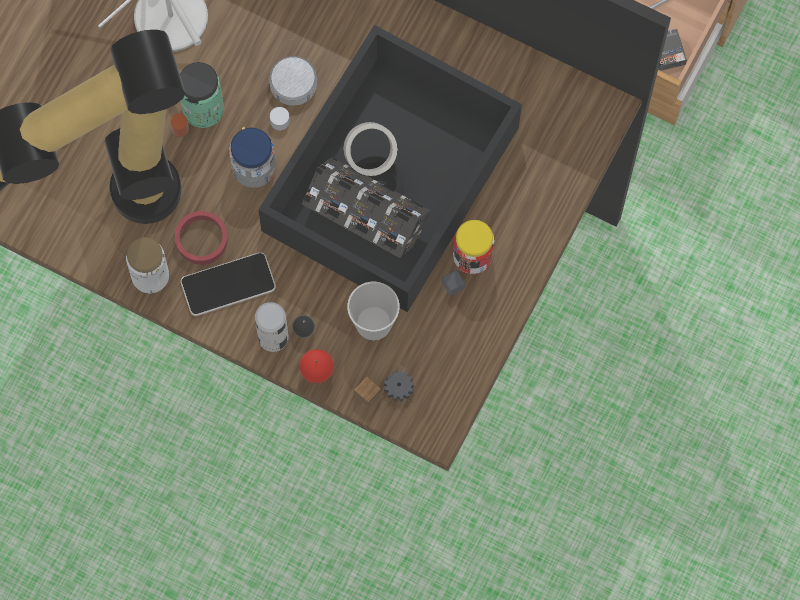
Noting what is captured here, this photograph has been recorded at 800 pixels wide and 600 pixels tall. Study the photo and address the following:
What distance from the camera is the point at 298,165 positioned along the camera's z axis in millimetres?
4927

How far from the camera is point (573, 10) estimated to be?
4854 millimetres

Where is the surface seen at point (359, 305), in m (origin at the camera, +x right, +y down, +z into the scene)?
(-0.071, 0.010, 4.915)

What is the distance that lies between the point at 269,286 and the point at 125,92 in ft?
2.006

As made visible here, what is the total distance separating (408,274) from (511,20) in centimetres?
49.6

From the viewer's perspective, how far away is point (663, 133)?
581.3 cm

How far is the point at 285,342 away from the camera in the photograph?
490.9 centimetres

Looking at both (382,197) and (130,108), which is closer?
(130,108)

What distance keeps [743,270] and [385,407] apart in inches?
44.47

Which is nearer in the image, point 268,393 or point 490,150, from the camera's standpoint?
point 490,150

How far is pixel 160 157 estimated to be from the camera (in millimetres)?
4820

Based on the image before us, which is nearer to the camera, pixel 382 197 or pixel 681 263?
pixel 382 197

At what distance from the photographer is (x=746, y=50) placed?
5.867 metres

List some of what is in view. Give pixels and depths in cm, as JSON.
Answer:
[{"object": "jar", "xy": [252, 157], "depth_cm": 491.2}]

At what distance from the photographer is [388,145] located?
198.27 inches

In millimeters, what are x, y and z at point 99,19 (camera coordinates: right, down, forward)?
(-546, -510, 5107)

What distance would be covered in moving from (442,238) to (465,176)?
0.183 m

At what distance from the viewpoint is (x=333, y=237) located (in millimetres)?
4986
